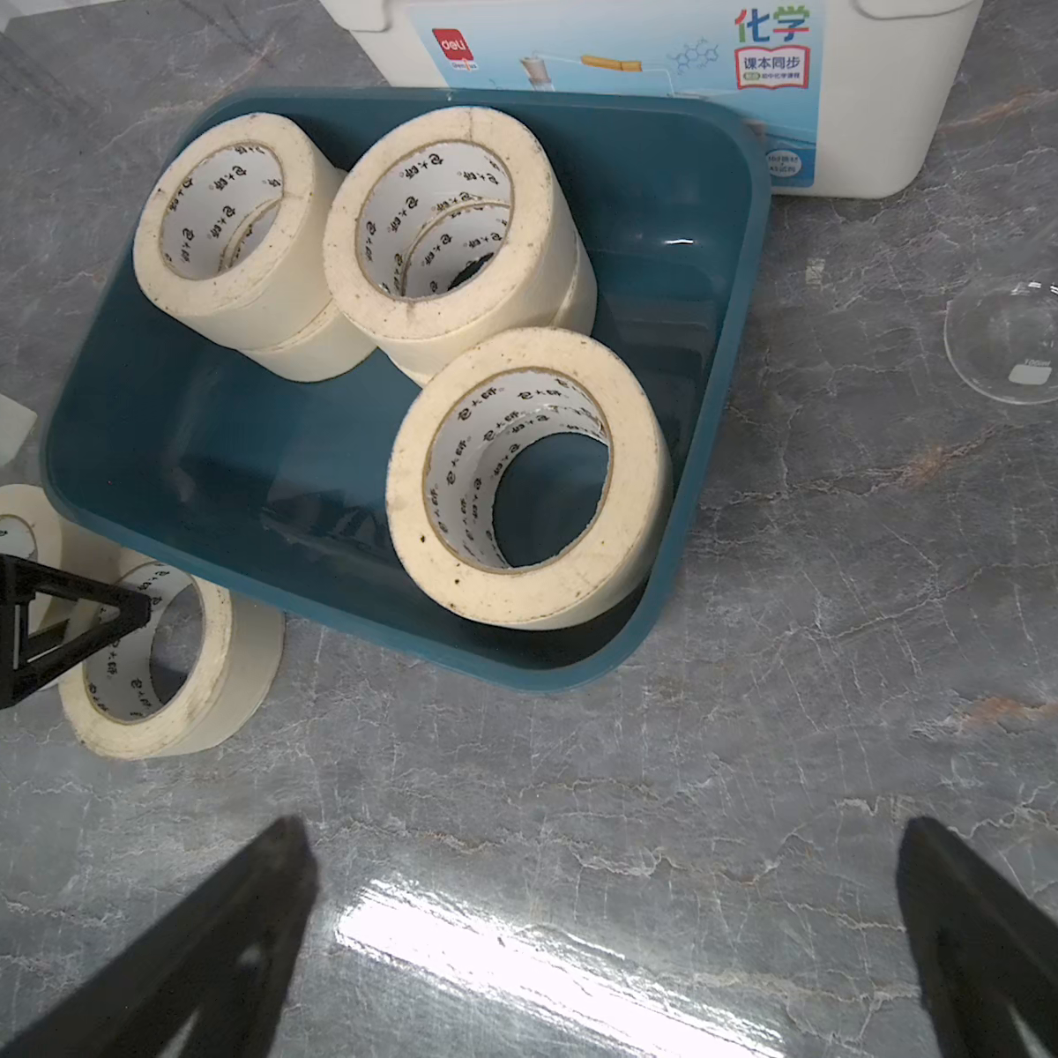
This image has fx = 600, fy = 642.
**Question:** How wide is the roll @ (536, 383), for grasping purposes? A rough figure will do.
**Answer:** 12 centimeters

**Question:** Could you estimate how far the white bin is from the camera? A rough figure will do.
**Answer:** 24 centimeters

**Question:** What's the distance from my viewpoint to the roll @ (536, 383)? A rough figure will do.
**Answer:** 26 centimeters

